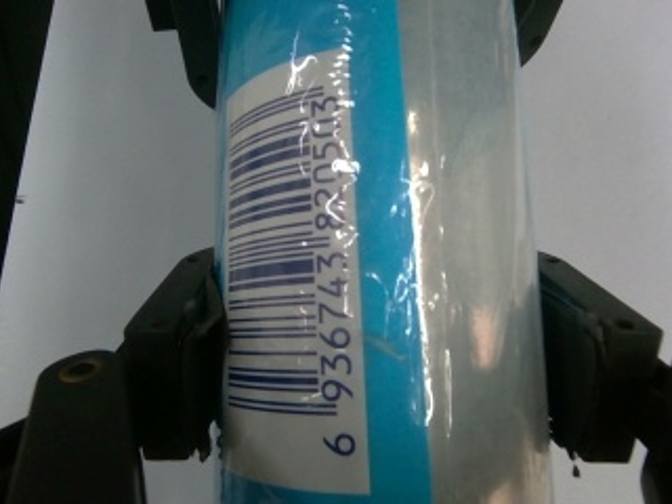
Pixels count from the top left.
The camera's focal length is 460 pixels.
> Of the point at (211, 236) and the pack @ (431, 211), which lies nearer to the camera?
The pack @ (431, 211)
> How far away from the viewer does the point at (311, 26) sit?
7.1 cm
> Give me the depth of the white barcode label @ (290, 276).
6.8 cm
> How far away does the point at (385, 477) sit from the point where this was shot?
6.2 cm
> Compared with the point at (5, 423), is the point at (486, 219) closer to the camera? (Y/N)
Y
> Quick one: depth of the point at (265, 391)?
6.9 cm
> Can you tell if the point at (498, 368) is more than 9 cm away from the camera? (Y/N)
N
